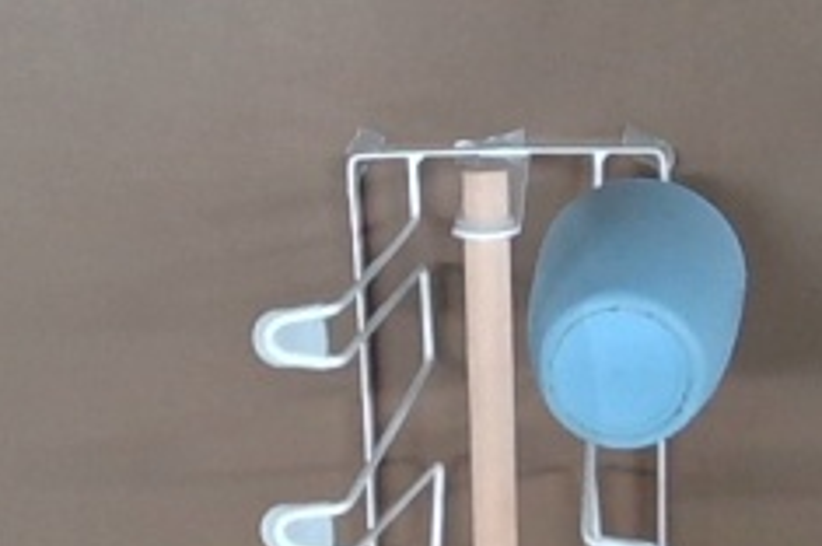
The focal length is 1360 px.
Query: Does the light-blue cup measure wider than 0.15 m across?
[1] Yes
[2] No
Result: [2] No
